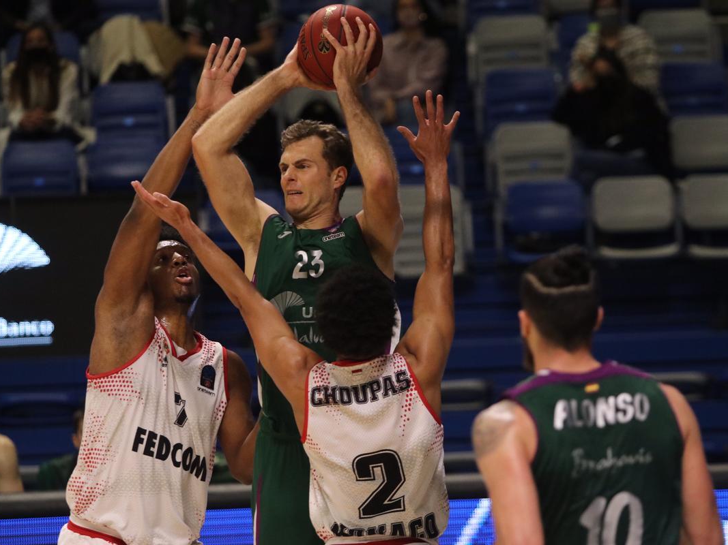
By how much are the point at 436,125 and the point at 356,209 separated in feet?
28.5

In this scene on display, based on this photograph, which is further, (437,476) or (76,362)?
(76,362)

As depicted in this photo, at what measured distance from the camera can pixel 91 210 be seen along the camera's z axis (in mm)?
13464

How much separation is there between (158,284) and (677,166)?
37.2 feet

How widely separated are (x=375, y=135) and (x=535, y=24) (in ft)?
42.0

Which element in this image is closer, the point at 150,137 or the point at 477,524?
the point at 477,524

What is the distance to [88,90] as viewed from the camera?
66.0ft

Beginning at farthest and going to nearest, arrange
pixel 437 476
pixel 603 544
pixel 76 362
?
pixel 76 362, pixel 437 476, pixel 603 544

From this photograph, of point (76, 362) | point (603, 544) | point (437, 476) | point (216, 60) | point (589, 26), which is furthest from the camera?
point (589, 26)

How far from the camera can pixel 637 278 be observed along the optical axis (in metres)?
18.0

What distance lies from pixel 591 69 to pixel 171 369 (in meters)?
10.7

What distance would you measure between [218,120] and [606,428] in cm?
263

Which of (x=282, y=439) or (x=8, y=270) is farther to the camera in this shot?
(x=8, y=270)

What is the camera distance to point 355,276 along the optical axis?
6.68 metres

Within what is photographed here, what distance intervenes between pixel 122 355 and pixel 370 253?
92 cm

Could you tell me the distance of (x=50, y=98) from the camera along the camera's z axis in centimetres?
1860

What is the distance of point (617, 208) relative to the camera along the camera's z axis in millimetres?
17591

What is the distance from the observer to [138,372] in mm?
7814

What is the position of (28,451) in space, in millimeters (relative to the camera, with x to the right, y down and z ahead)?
(-2372, 1266, 16207)

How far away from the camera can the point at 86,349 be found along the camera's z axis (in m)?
13.5

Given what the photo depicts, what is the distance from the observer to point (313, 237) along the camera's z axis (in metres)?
7.89

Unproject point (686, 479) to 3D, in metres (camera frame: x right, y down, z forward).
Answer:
(0.83, 0.53, 5.90)

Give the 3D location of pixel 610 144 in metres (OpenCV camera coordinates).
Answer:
(1.99, -1.04, 18.50)
